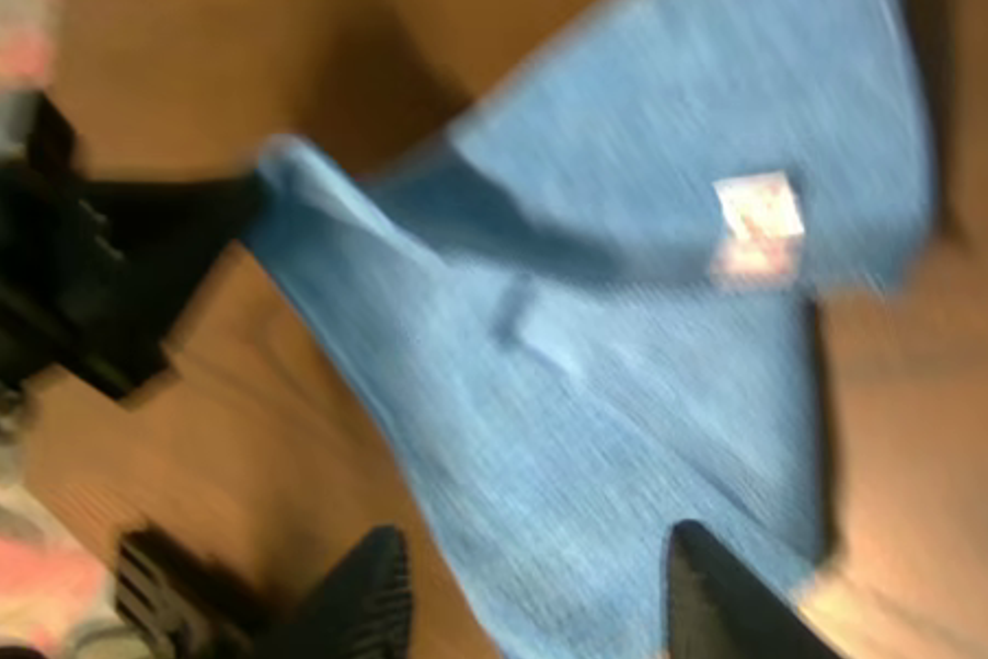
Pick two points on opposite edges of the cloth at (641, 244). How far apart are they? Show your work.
Actual size ≈ 20.5 cm
Edges: (545, 51), (807, 573)
Size in the image = √((807 - 545)² + (573 - 51)²) = 584 px
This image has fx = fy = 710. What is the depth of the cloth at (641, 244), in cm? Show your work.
Depth = focal length × actual size / size in the image = 710 × 20.5 / 584 = 24.9 cm
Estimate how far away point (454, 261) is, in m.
0.304
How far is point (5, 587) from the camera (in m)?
1.019
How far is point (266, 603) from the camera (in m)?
0.415
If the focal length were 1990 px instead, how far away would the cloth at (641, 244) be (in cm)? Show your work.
Depth = focal length × actual size / size in the image = 1990 × 20.5 / 584 = 69.9 cm
